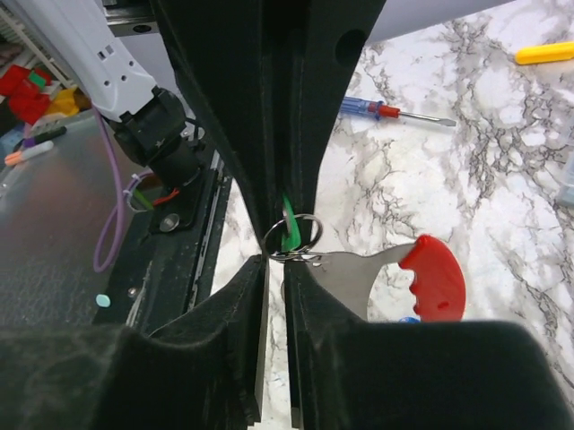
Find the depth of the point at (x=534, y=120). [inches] Around 14.9 inches.
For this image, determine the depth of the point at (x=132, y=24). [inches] I'd estimate 4.5 inches.
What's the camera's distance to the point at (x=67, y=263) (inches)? Approximately 20.0 inches.
